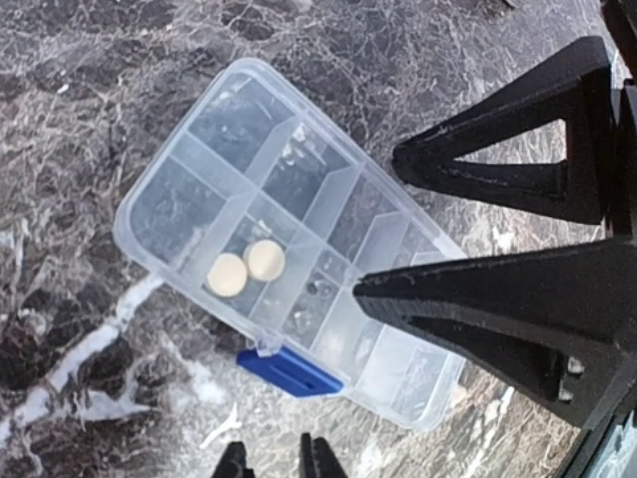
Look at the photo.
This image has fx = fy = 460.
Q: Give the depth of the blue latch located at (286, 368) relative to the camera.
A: 0.118 meters
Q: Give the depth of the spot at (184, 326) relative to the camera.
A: 0.124 meters
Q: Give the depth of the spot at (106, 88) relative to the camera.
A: 0.115 meters
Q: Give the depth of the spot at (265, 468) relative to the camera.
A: 0.079 meters
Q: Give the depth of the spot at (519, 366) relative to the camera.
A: 0.117 meters
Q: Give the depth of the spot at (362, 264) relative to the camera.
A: 0.159 meters
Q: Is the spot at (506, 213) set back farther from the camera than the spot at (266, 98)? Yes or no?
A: Yes
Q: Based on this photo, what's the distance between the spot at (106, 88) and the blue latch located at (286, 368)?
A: 0.094 meters
